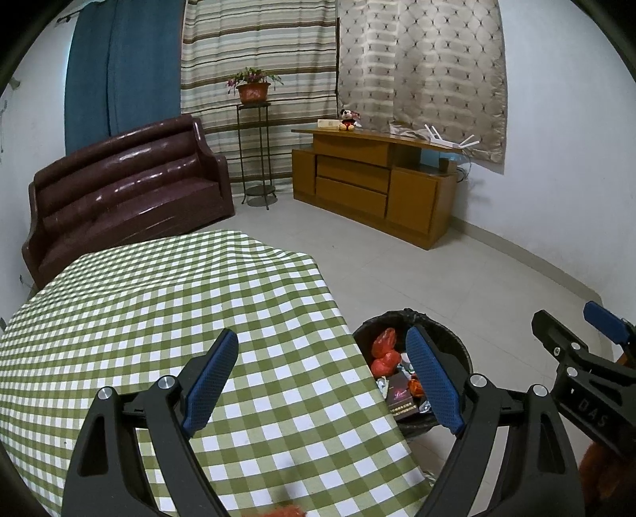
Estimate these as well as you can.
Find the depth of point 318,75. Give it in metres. The depth is 1.68 m.
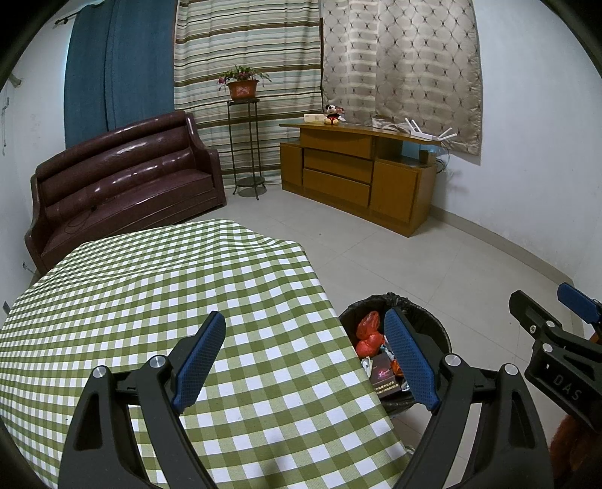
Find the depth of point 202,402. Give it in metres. The depth is 0.15 m.
